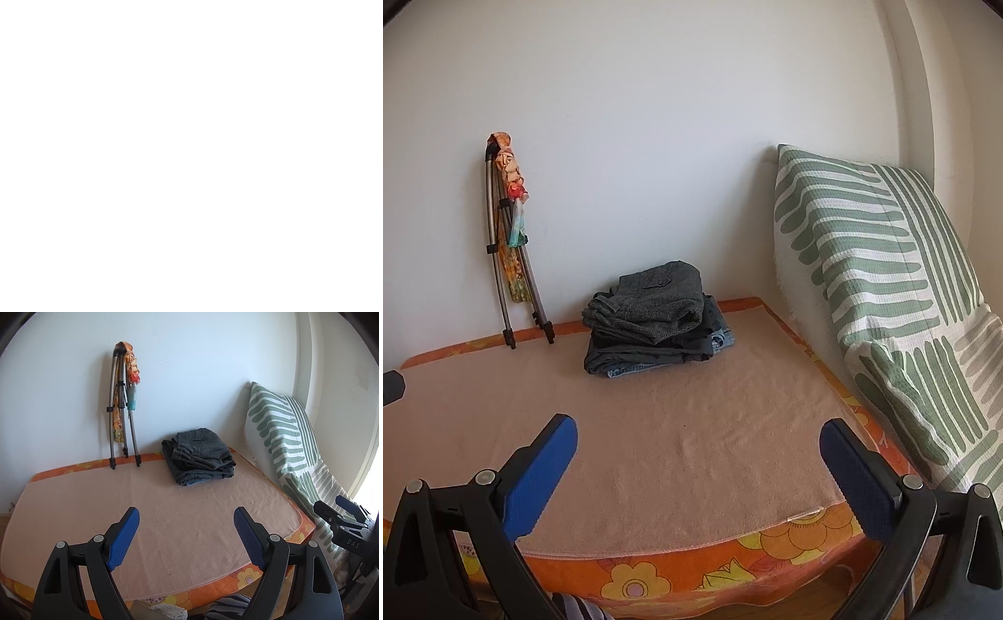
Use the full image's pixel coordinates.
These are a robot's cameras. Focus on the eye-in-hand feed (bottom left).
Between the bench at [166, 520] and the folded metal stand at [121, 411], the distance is 0.43 m.
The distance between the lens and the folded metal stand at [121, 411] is 0.50 m.
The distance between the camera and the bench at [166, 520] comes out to 0.37 m.
